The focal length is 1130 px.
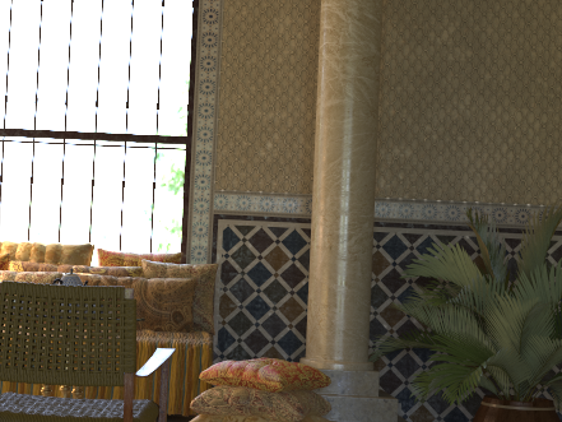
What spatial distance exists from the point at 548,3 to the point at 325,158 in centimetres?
295

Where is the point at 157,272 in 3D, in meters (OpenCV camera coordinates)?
(-1.17, 0.58, 10.61)

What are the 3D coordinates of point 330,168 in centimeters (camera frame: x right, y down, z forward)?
(44, -38, 1035)

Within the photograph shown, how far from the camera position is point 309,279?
10.5 meters

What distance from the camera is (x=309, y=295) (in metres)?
10.5

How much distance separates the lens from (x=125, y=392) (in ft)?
15.2

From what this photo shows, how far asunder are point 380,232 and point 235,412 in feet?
10.3

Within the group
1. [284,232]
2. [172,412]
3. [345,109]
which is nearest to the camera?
[172,412]

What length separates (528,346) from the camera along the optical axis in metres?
9.27

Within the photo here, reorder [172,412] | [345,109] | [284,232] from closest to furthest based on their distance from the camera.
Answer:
[172,412], [345,109], [284,232]

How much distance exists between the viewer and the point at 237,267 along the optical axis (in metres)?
11.1

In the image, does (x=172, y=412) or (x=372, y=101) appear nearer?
(x=172, y=412)

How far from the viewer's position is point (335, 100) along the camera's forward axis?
10.4m

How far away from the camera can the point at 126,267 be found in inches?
419

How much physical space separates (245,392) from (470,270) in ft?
8.09

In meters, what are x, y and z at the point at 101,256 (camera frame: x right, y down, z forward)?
(-1.75, 0.45, 10.91)

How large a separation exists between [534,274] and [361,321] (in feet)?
5.12

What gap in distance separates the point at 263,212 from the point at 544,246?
2.73 m

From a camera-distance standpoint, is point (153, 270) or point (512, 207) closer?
point (153, 270)

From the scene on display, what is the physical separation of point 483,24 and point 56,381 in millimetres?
7857

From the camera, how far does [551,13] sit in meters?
11.5

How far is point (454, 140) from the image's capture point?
1134cm
